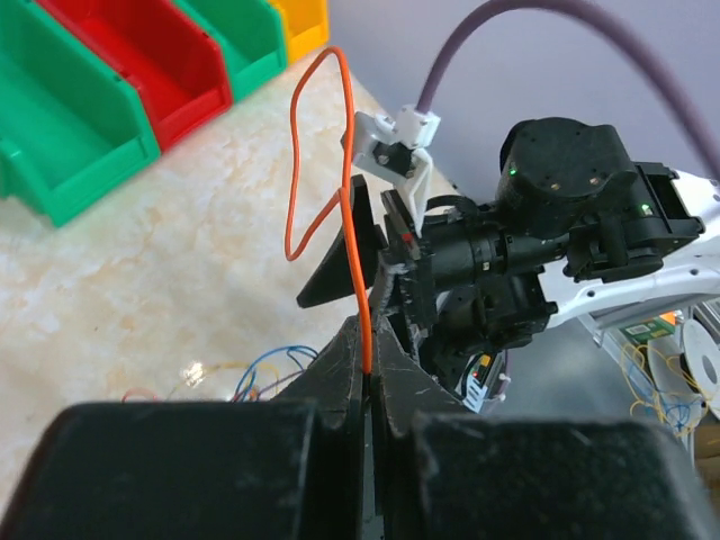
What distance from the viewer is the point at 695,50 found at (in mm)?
514

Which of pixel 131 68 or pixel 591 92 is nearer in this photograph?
pixel 131 68

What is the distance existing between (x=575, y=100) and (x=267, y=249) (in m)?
0.491

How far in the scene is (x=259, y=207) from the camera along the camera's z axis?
50.4cm

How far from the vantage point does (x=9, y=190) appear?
356 mm

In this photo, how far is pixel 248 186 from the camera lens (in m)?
0.507

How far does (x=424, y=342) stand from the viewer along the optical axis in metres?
0.545

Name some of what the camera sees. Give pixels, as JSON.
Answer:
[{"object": "orange wire", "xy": [296, 170]}]

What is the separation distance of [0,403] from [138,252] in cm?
15.6

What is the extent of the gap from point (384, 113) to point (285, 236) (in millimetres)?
336

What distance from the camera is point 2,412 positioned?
1.018ft

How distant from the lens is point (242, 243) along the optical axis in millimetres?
473

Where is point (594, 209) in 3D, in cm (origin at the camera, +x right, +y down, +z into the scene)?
(14.4, -3.8, 27.4)

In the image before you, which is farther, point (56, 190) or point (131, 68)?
point (131, 68)

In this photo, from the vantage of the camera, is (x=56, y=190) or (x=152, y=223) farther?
(x=152, y=223)

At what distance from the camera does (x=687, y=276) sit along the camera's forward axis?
0.426 metres

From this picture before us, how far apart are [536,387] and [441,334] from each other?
19.6 centimetres

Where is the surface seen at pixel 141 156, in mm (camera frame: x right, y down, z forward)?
(-212, -107, 411)
